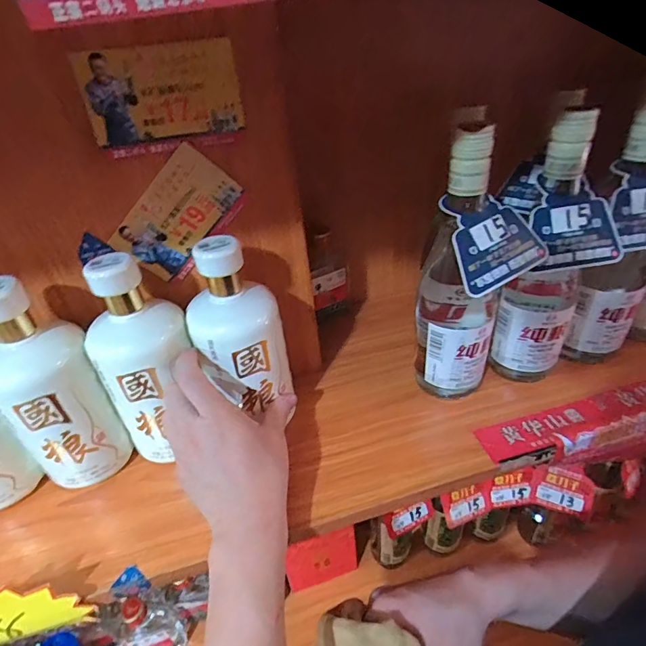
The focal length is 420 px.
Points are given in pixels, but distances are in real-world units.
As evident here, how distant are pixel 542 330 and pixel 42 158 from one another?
447 millimetres

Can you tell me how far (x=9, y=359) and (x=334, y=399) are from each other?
0.954 feet

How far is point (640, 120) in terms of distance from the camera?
1.134ft

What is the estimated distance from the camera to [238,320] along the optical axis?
1.151 ft

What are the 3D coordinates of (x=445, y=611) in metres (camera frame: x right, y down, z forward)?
(0.096, 0.228, 0.331)

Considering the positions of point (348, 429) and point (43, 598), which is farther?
point (348, 429)

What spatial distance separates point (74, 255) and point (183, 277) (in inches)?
3.48

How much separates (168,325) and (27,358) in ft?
0.348

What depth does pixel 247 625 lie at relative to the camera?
0.267 meters

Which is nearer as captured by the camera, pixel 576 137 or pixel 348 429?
pixel 576 137

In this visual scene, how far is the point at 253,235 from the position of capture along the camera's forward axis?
0.384m

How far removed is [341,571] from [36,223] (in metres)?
0.610

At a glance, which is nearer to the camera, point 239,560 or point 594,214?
point 239,560

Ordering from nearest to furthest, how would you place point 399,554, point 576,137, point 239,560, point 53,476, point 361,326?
point 239,560 → point 576,137 → point 53,476 → point 361,326 → point 399,554

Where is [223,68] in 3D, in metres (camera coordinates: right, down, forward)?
(-0.073, -0.186, 0.306)

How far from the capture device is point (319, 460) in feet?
1.277

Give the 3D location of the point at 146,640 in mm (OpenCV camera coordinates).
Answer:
(-230, 415, 547)

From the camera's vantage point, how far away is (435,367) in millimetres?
413

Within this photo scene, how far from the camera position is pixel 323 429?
42.1cm

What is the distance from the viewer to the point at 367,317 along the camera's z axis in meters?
0.565

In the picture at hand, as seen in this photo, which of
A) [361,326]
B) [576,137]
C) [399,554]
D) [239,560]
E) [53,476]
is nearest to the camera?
[239,560]

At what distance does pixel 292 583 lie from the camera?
2.058 feet

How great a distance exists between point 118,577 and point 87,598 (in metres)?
0.023
